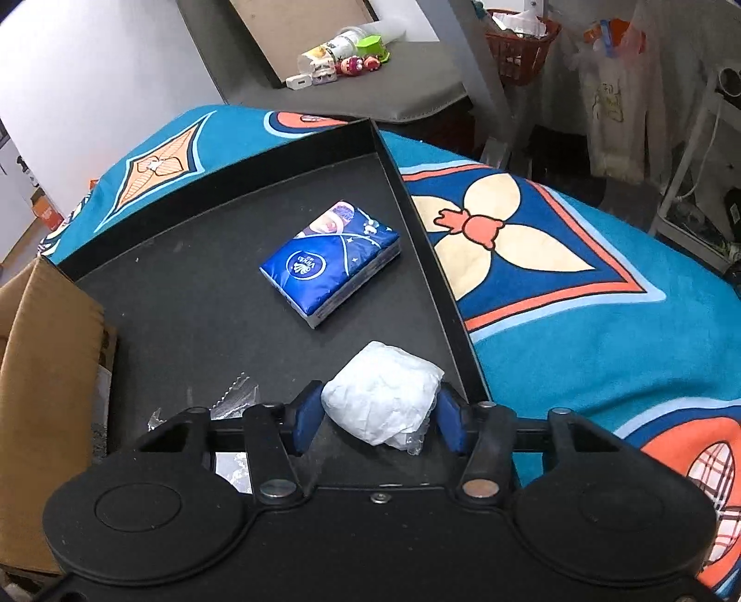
left or right: which way does the blue tissue pack go to reach the black tray at (185,278)? left
Is the blue tissue pack slimmer than 10 centimetres? yes
